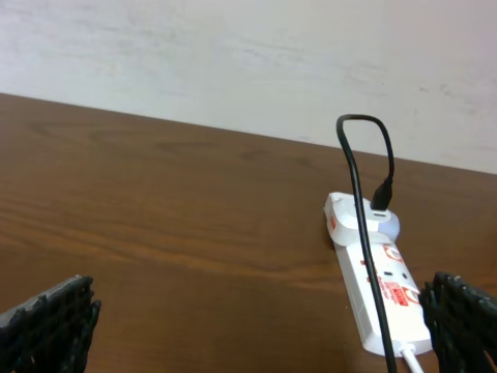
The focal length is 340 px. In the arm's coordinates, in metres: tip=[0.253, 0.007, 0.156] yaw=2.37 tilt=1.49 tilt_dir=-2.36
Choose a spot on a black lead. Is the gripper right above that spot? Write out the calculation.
Black lead: at (382, 195)
Spot straight below the gripper: below the image
Offset right in the image ~ 0.148 m
Offset up in the image ~ 0.235 m
Image right, in the arm's axes = (cos(yaw), sin(yaw)) = (cos(2.37), sin(2.37)) = (-0.717, 0.697)
Image up, in the arm's axes = (-sin(yaw), cos(yaw)) = (-0.697, -0.717)
Move = offset right * image right + offset up * image up = 0.148 * (-0.717, 0.697) + 0.235 * (-0.697, -0.717) = (-0.270, -0.065) m
Target = tip + move = (0.253, 0.007) + (-0.270, -0.065) = (-0.017, -0.058) m
Length of the move = sqrt((-0.270)**2 + (-0.065)**2) = 0.278 m
Lined up (within 0.02 m)? 0.278 >= 0.02, so no
